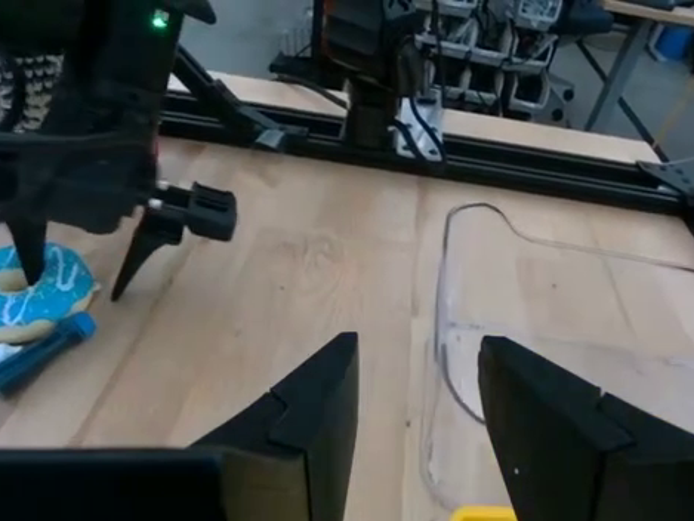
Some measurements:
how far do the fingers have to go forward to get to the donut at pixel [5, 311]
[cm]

I'd say 17.5 cm.

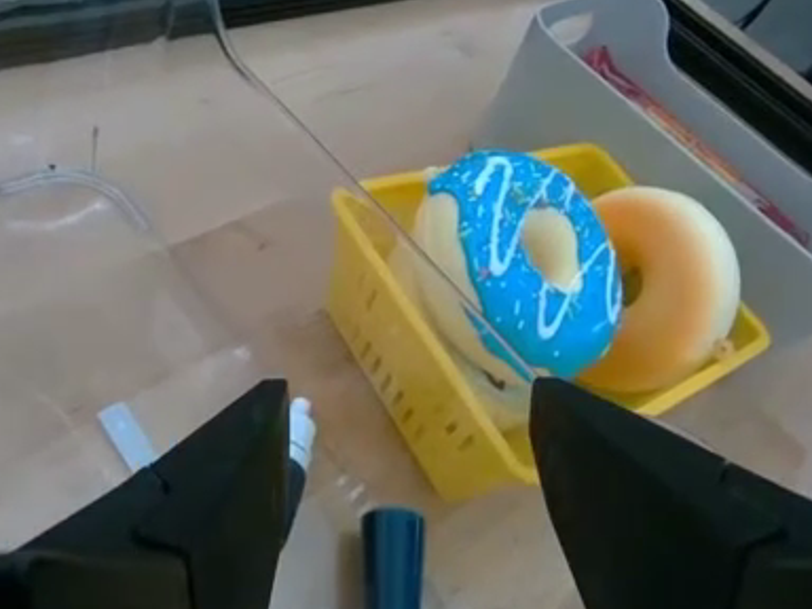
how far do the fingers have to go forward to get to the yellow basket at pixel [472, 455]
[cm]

I'd say 7.7 cm.

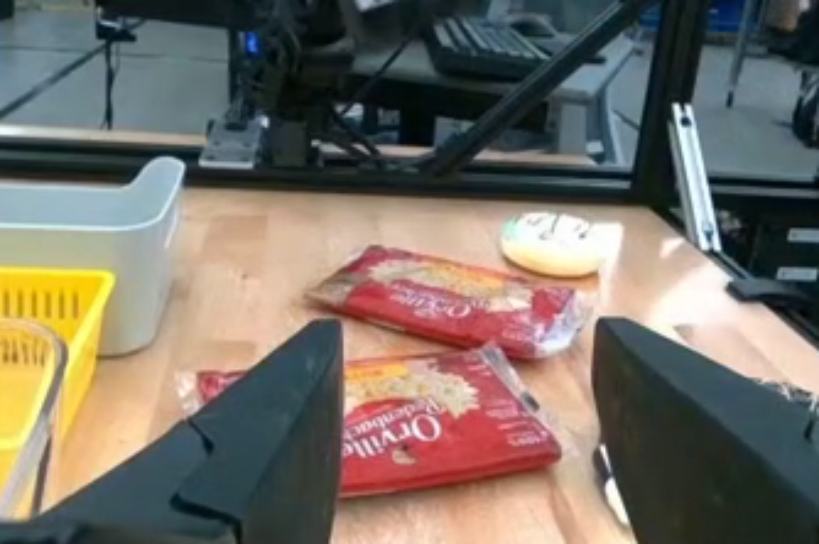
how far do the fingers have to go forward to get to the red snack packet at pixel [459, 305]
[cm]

I'd say 36.3 cm.

